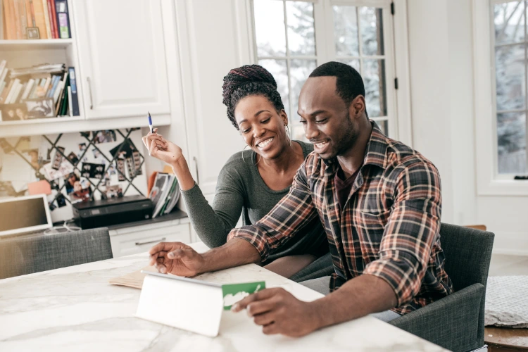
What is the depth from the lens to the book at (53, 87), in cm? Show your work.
Opposite edges: (57, 75), (49, 97)
Real size parallel to the image plane ≈ 12.4 cm
Size in the image = √((57 - 49)² + (97 - 75)²) = 23 px
Focal length ≈ 490 px
Depth = focal length · real size / size in the image = 490 · 12.4 / 23 = 264.2 cm
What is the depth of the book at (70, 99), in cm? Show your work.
Opposite edges: (68, 85), (70, 116)
Real size parallel to the image plane ≈ 16.8 cm
Size in the image = √((70 - 68)² + (116 - 85)²) = 31 px
Depth = focal length · real size / size in the image = 490 · 16.8 / 31 = 265.5 cm
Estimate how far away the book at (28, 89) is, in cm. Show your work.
Opposite edges: (32, 78), (23, 100)
Real size parallel to the image plane ≈ 12.2 cm
Size in the image = √((32 - 23)² + (100 - 78)²) = 24 px
Depth = focal length · real size / size in the image = 490 · 12.2 / 24 = 249.1 cm
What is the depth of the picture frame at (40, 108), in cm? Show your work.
Opposite edges: (26, 108), (55, 108)
Real size parallel to the image plane ≈ 15.1 cm
Size in the image = 55 - 26 = 29 px
Depth = focal length · real size / size in the image = 490 · 15.1 / 29 = 255.1 cm
